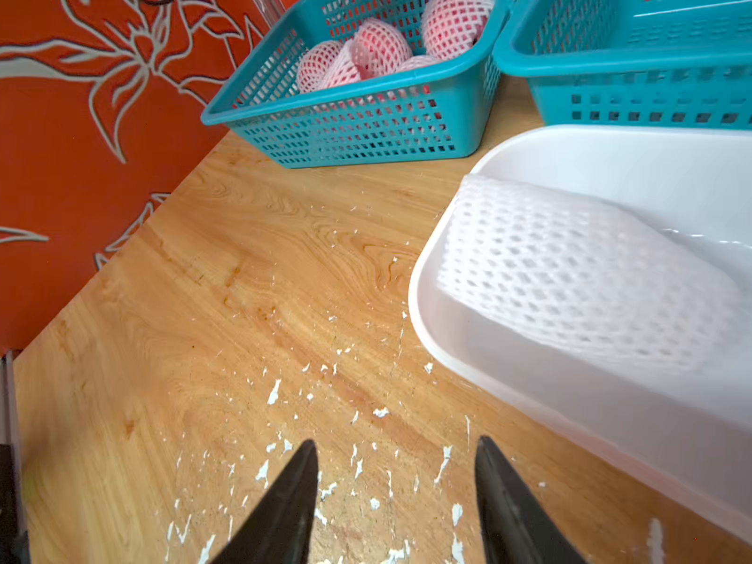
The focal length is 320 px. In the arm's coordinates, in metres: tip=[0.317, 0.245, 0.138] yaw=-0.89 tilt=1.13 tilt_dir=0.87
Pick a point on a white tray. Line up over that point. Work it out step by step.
White tray: at (738, 437)
Where the gripper would land: (473, 488)
Error right in the image ≈ 0.128 m
Error up in the image ≈ 0.017 m
Image right, in the arm's axes = (cos(yaw), sin(yaw)) = (cos(-0.89), sin(-0.89)) = (0.629, -0.777)
Image up, in the arm's axes = (-sin(yaw), cos(yaw)) = (0.777, 0.629)
Move = error right · image right + error up · image up = 0.128 · (0.629, -0.777) + 0.017 · (0.777, 0.629) = (0.094, -0.089) m
Target = tip + move = (0.317, 0.245) + (0.094, -0.089) = (0.411, 0.156) m
Length of the move = √(0.094² + (-0.089)²) = 0.129 m
Lined up before the move (within 0.02 m)? 0.129 ≥ 0.02, so no
